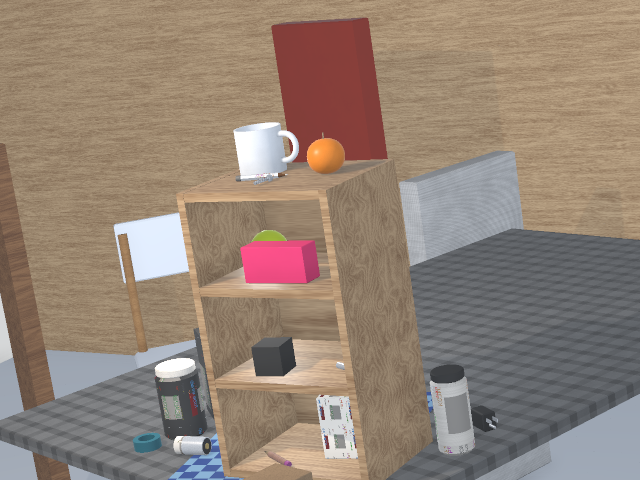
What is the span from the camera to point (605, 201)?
469.9 cm

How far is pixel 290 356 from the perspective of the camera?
2502 mm

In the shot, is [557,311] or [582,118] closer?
[557,311]

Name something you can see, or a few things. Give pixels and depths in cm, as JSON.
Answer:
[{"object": "block", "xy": [280, 262], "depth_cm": 241.5}, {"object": "mug", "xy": [263, 148], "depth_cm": 248.3}]

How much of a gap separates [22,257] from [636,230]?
75.74 inches

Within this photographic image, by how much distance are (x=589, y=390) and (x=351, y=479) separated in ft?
1.775

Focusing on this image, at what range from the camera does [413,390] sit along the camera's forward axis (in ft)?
8.264

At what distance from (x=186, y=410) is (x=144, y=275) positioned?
1638 millimetres

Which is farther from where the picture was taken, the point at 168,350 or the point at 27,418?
the point at 168,350

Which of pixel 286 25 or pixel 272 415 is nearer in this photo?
pixel 272 415

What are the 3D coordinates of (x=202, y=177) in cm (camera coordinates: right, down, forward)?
(-44.3, -23.5, 558.4)

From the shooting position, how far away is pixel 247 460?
257.6 centimetres

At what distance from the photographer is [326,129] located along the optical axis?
13.741 ft

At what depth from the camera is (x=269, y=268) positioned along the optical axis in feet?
7.970

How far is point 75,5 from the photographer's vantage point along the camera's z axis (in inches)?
224.56

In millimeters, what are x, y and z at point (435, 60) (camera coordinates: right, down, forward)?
(382, -594, 4901)

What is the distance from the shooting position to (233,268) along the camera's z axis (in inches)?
100.74

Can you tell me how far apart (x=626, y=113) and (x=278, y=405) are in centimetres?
227.3
